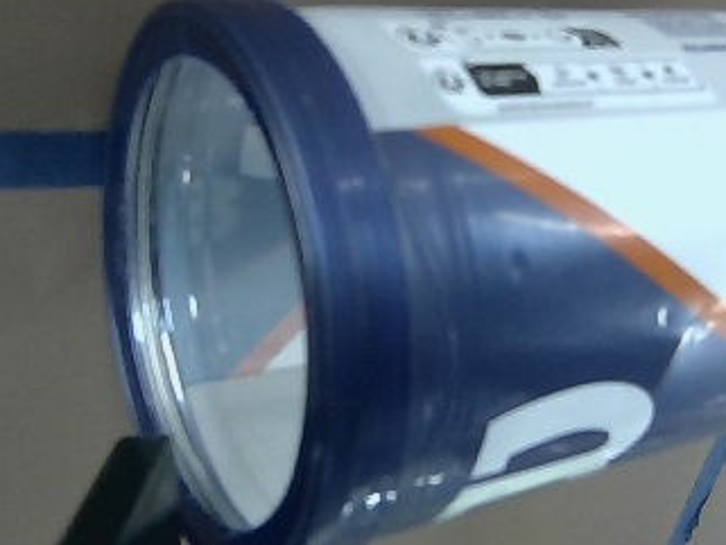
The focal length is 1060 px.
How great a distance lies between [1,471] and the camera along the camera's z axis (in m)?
0.191

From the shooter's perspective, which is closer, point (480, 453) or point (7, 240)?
point (480, 453)

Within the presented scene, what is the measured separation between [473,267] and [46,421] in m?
0.101

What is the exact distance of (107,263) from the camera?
0.556 feet

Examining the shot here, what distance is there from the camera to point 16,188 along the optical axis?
163 mm

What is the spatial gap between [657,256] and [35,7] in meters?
0.092

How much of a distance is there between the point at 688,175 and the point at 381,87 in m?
0.044

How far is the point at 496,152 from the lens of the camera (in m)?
0.124

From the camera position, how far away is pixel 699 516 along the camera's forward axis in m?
0.333

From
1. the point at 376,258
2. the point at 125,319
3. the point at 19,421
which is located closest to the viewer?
the point at 376,258

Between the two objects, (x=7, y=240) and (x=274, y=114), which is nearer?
(x=274, y=114)

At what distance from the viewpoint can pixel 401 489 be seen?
12.5 centimetres

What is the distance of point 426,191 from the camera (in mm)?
118

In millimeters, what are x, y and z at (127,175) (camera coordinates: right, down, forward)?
(-35, -15, 159)

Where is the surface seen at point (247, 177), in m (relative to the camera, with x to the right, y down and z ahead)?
(-0.017, -0.014, 0.154)

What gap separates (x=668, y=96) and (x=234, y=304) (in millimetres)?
70

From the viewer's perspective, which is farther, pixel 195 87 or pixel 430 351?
pixel 195 87

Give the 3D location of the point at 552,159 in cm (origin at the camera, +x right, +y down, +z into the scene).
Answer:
(2.3, -1.4, 12.8)

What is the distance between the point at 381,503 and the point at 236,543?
0.087 ft

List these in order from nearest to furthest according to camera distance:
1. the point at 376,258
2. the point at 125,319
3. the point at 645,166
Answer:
the point at 376,258, the point at 645,166, the point at 125,319

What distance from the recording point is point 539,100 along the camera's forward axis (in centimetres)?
13.2

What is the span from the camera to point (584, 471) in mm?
148
